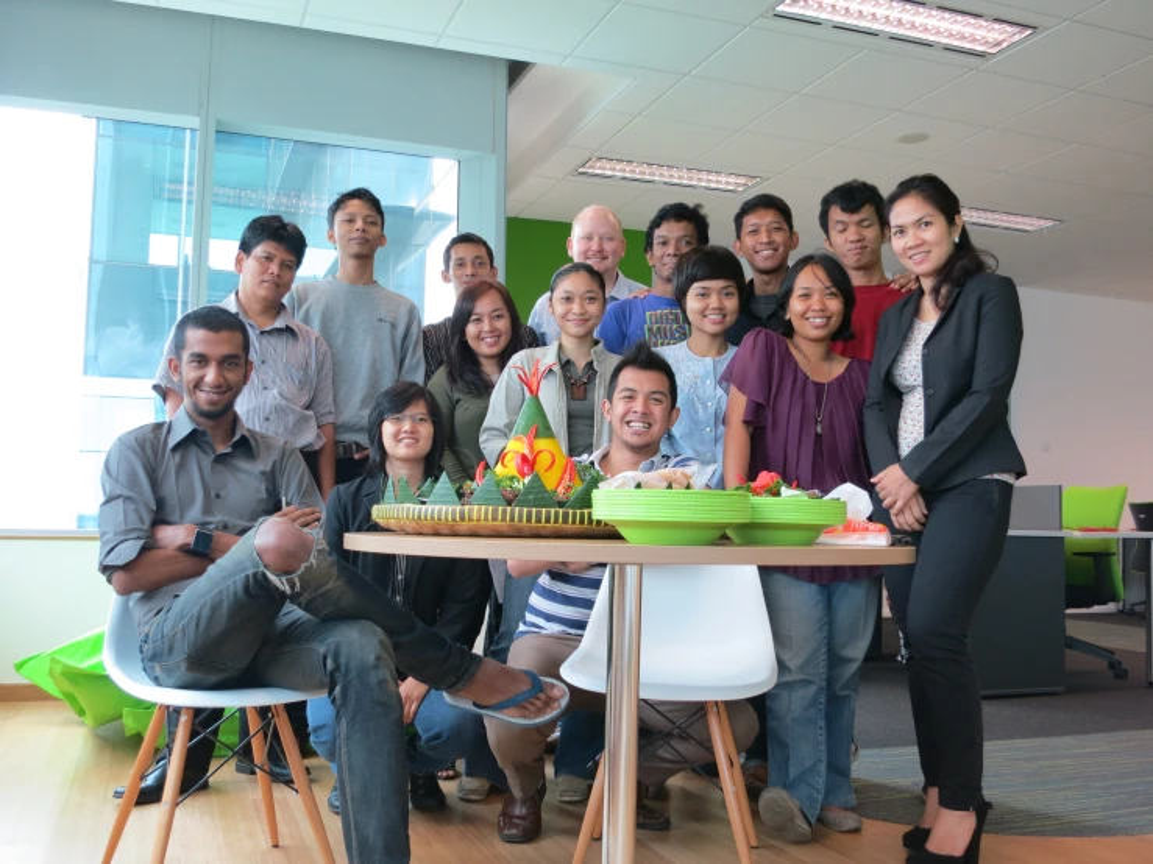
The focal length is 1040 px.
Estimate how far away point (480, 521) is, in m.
1.365
